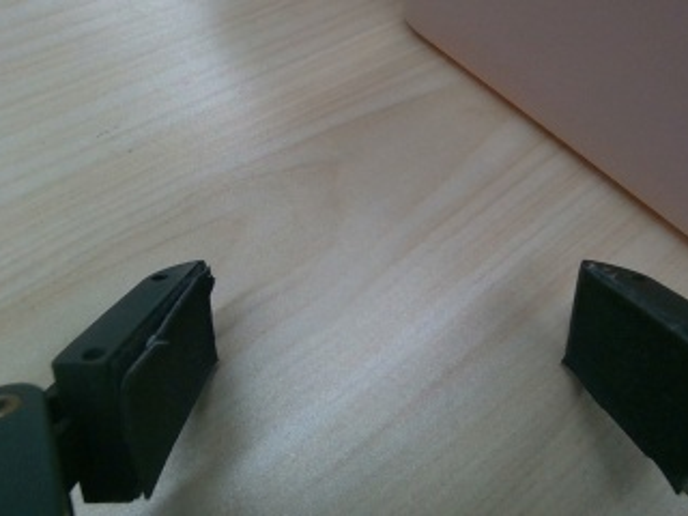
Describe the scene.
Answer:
An open gripper with two dark fingers is seen over a pale wood-grain surface. Nothing is held between the fingers. A plain, pinkish flat-sided object, perhaps a box, is partly visible in the upper right corner.
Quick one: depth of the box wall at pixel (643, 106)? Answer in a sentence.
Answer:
From the lens, the box wall at pixel (643, 106) is about 10.7 centimetres away.
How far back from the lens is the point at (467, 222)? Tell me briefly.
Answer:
The point at (467, 222) sits 12.3 centimetres from the camera.
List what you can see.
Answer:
Two gripper fingers, a wood-grain surface, a pinkish flat-sided object
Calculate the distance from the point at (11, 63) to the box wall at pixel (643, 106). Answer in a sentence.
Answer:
A string stretched from the point at (11, 63) to the box wall at pixel (643, 106) would measure 18.3 centimetres.
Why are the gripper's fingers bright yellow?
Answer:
The gripper's fingers are not yellow; they are black or very dark.
